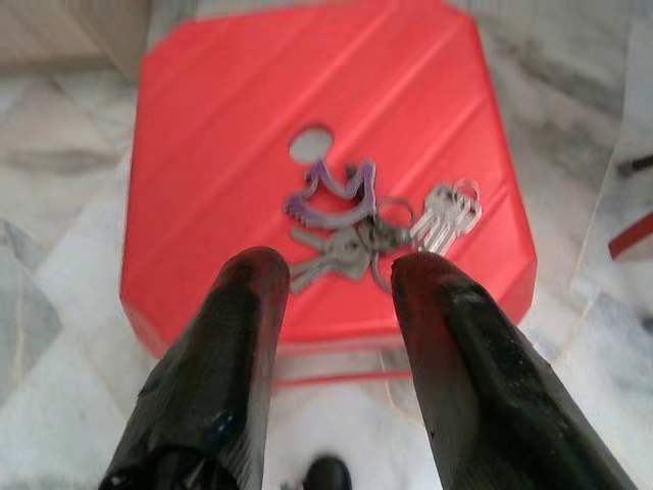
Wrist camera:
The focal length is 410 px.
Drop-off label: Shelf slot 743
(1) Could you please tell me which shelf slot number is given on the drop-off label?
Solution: Slot 743.
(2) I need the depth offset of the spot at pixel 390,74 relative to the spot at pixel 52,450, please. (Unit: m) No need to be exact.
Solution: -0.37 m
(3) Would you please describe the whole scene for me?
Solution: A bunch of keys with a purple, crown-like keychain piece rests on a bright red plastic surface with cut-off corners and a round hole. Two black gripper fingers reach in from the bottom of the picture. Below is a pale, marbled floor with grey veining.
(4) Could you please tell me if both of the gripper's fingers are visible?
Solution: Yes, both are visible.
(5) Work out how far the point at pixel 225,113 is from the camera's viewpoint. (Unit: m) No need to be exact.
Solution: 0.30 m
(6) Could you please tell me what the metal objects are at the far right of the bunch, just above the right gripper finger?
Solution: Silver keys.
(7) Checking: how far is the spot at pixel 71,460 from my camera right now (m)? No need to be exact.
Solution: 0.66 m
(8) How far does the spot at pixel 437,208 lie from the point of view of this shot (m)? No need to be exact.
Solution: 0.26 m
